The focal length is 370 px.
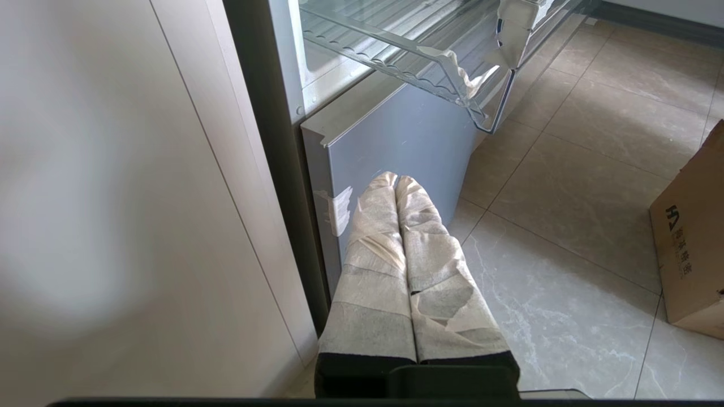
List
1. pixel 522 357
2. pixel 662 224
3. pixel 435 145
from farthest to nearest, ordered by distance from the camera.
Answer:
pixel 662 224, pixel 522 357, pixel 435 145

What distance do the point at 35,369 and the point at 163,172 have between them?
0.223 meters

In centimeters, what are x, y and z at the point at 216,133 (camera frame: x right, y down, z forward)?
(-15.8, -7.9, 40.9)

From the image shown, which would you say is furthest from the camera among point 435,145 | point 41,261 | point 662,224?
point 662,224

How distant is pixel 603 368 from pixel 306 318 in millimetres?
836

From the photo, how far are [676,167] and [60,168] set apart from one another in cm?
197.4

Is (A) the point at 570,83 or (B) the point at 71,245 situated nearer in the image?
(B) the point at 71,245

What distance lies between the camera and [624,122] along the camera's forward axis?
1.732 meters

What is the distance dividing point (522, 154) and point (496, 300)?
29.25 inches

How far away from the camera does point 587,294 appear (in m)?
1.170

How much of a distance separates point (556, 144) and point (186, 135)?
166.1 centimetres

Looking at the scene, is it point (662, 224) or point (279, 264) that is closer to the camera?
point (279, 264)

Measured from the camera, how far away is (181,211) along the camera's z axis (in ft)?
1.370

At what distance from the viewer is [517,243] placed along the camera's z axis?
1.307 m

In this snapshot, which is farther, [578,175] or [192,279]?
[578,175]

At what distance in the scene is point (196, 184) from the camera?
0.419 meters

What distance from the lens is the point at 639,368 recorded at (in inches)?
40.14

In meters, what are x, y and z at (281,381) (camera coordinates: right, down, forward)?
(-0.192, 0.428, 0.905)

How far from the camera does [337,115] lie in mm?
489

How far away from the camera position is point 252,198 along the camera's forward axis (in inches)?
20.13

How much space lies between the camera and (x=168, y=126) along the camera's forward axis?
357 mm

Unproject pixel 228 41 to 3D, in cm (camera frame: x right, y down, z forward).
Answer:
(-13.0, -16.2, 36.8)

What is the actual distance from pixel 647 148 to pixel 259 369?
1.778m
